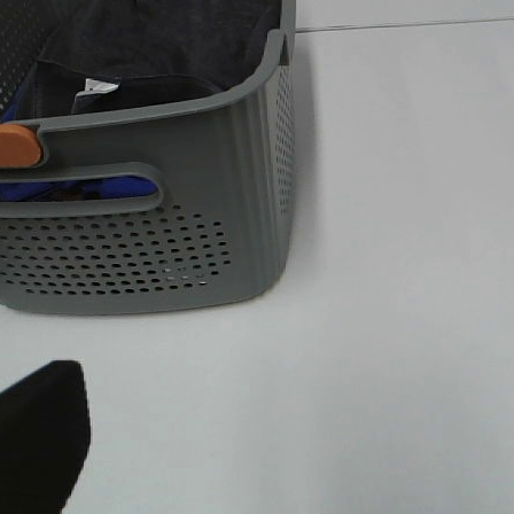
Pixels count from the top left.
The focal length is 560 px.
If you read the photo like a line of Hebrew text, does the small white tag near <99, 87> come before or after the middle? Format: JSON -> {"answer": "after"}
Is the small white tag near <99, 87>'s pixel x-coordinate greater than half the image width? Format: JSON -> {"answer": "no"}
